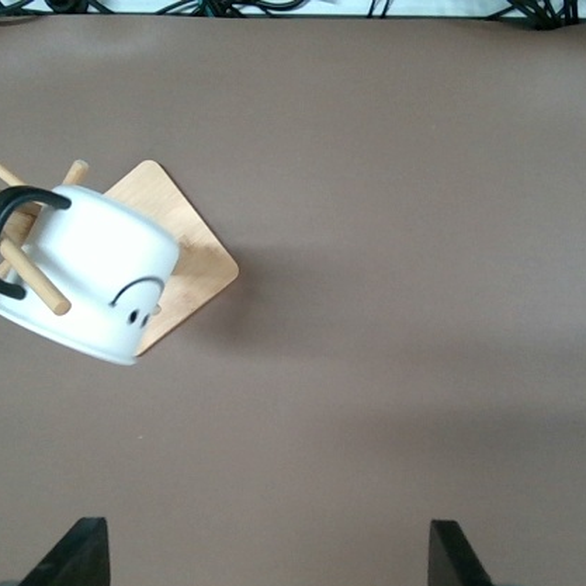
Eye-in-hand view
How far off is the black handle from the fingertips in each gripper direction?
Left 5.9 inches; up 4.8 inches; forward 5.2 inches
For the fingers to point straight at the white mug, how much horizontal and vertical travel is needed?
Left 4.2 inches; up 4.0 inches
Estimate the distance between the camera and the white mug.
12.5 inches
